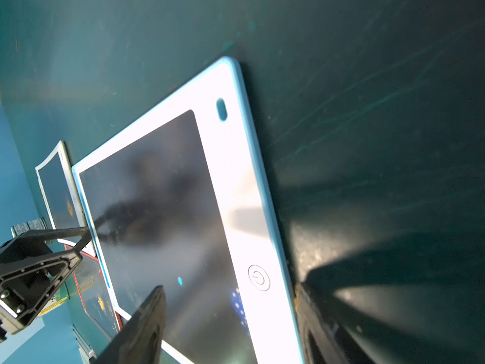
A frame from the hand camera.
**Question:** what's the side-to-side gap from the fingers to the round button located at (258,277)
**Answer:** 16 mm right

